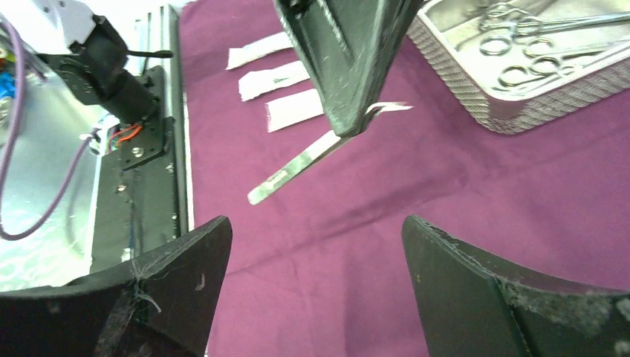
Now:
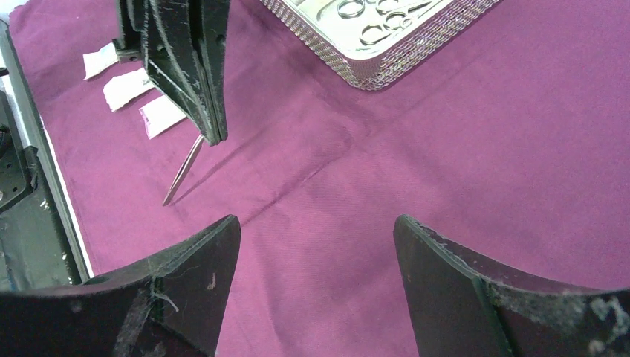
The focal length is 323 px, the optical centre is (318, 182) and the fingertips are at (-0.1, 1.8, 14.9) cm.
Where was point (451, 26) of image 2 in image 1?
[614, 81]
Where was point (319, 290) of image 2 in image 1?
[397, 320]
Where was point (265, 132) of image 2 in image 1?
[378, 151]
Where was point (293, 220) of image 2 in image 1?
[387, 243]
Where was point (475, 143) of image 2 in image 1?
[619, 218]
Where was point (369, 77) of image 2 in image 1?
[503, 120]
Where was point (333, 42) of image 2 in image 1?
[471, 76]
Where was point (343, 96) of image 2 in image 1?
[469, 133]
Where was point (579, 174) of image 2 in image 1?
out of view
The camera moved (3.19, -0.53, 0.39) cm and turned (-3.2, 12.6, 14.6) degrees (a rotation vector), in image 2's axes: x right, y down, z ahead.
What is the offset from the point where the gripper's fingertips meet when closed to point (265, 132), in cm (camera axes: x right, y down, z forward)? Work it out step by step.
Same point in image 1: (378, 151)
Lens distortion: small
Without the rotation = (378, 151) rotated by (3.2, -12.6, -14.6) degrees = (295, 128)
Parallax in x = 295 − 265 = 30 px
Pixels from centre = 295 − 318 = -23 px
Depth = (focal length × move right − pixels from centre × move ahead) ÷ parallax = (323 × 3.19 − (-23) × 0.39) ÷ 30 = (1030.37 − (-8.97)) ÷ 30 = 1039.34 ÷ 30 = 34.6 cm
Right of the camera = (x − centre x) × depth ÷ focal length = (265 − 318) × 34.6 ÷ 323 = -5.7 cm
Down from the camera = (y − centre y) × depth ÷ focal length = (132 − 182) × 34.6 ÷ 323 = -5.4 cm
From the fingertips = (right, down, depth) − fingertips = (-5.7, -5.4, 34.6) − (-0.1, 1.8, 14.9) = (-5.6, -7.2, 19.7) cm
Between the fingers? no
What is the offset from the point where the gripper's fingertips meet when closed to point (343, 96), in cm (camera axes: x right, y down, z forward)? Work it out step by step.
Same point in image 1: (469, 133)
Lens distortion: small
Without the rotation = (469, 133) rotated by (3.2, -12.6, -14.6) degrees = (373, 93)
Parallax in x = 373 − 343 = 30 px
Pixels from centre = 373 − 318 = 55 px
Depth = (focal length × move right − pixels from centre × move ahead) ÷ parallax = (323 × 3.19 − 55 × 0.39) ÷ 30 = (1030.37 − 21.45) ÷ 30 = 1008.92 ÷ 30 = 33.6 cm
Right of the camera = (x − centre x) × depth ÷ focal length = (343 − 318) × 33.6 ÷ 323 = 2.6 cm
Down from the camera = (y − centre y) × depth ÷ focal length = (96 − 182) × 33.6 ÷ 323 = -8.9 cm
From the fingertips = (right, down, depth) − fingertips = (2.6, -8.9, 33.6) − (-0.1, 1.8, 14.9) = (2.7, -10.7, 18.7) cm
Between the fingers? no
